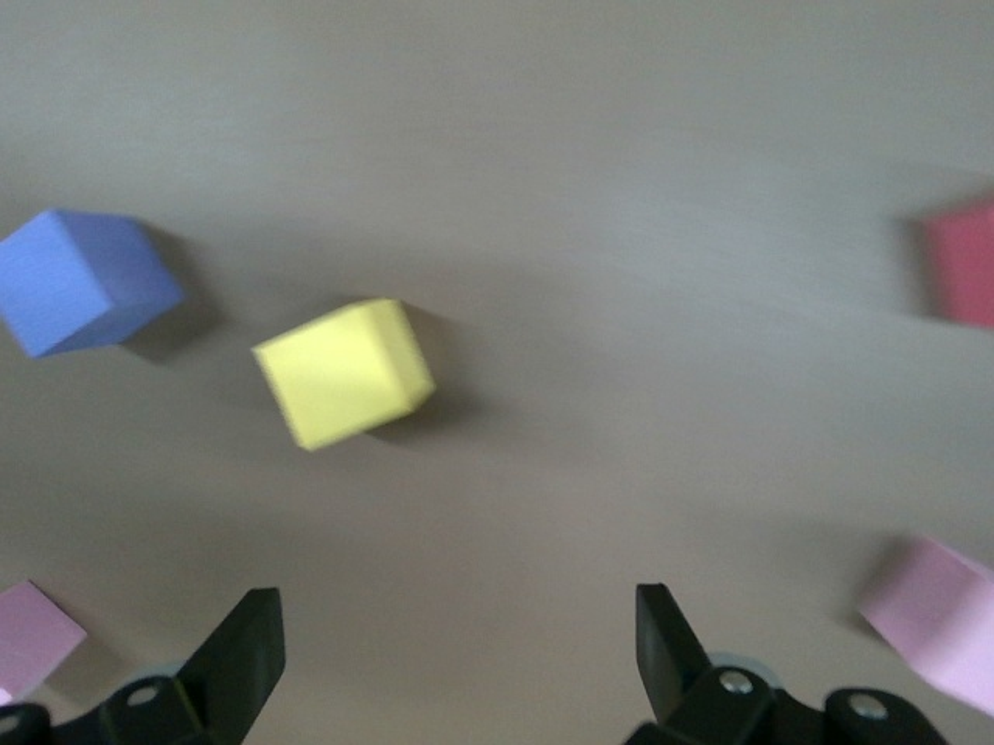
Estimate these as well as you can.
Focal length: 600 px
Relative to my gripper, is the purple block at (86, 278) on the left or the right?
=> To center on the purple block at (86, 278), the arm must translate left.
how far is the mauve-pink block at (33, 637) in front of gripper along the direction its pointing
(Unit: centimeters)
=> Along the tool axis, the mauve-pink block at (33, 637) sits beyond the tool tip by 22.4 cm.
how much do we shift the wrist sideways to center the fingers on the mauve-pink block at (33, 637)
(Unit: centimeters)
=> Lining my fingers up with the mauve-pink block at (33, 637) takes a sideways move of 30.1 cm left.
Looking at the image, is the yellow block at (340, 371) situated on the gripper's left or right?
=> Relative to the end effector, the yellow block at (340, 371) falls on the left.
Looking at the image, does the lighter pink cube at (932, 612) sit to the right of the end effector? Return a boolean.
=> true
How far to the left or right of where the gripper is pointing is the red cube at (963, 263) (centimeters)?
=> The lateral shift required before the jaws line up with the red cube at (963, 263) is 24.8 cm right.
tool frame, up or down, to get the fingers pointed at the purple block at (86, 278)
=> In the gripper's frame, the vertical direction toward the purple block at (86, 278) is up.
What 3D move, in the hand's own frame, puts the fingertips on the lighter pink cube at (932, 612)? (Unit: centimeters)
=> The hand-frame displacement from the fingertips to the lighter pink cube at (932, 612) is 24.9 cm right, 8.9 cm down and 15.1 cm forward.
